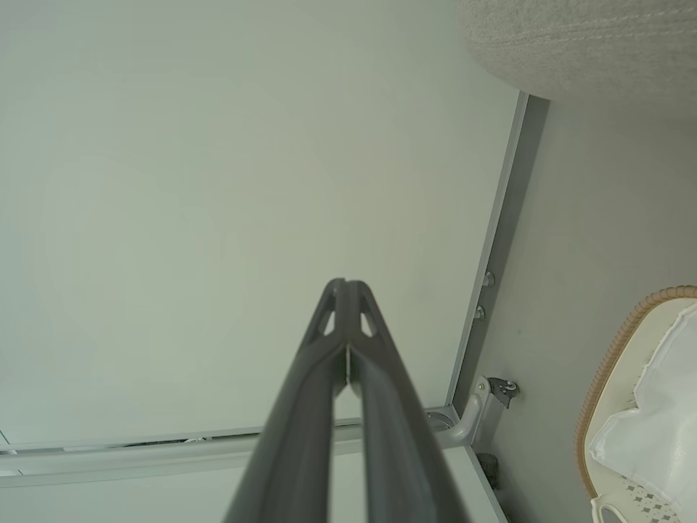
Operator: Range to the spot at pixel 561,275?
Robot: Estimated at 67.1 cm.
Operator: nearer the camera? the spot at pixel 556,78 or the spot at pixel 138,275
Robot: The closer one is the spot at pixel 556,78.
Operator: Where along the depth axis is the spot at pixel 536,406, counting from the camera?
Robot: Looks like 75.0 cm.
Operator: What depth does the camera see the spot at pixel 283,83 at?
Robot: Roughly 58.5 cm.
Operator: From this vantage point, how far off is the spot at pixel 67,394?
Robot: I'd say 70.1 cm.
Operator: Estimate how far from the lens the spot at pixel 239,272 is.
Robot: The depth is 66.4 cm.
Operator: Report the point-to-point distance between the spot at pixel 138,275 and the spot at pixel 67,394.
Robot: ~35.1 cm
